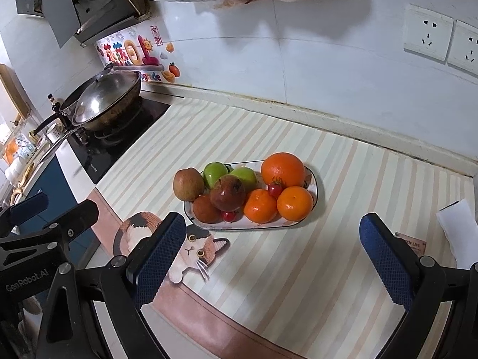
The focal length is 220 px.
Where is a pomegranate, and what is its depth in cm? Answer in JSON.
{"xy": [228, 193], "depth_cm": 36.6}
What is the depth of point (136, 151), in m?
0.62
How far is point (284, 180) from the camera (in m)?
0.40
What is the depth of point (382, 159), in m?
0.48
